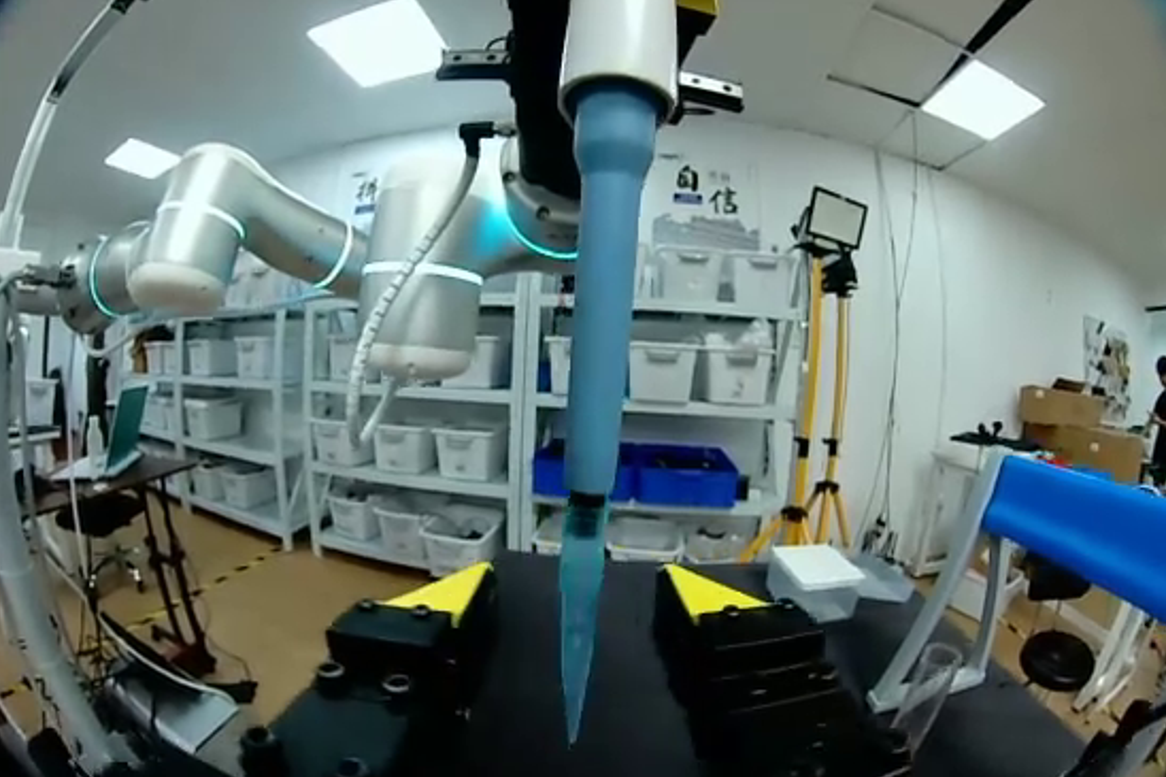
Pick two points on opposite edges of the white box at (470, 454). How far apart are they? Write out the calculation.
Actual size ≈ 25.3 cm
Edges: (470, 424), (470, 480)
Size in the image = 480 − 424 = 56 px
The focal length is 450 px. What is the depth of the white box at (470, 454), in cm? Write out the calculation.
Depth = focal length × actual size / size in the image = 450 × 25.3 / 56 = 203.3 cm
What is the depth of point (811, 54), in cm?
139.8
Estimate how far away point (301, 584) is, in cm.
174.5
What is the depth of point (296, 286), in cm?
207.9
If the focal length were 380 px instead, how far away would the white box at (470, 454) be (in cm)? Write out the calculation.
Depth = focal length × actual size / size in the image = 380 × 25.3 / 56 = 171.7 cm
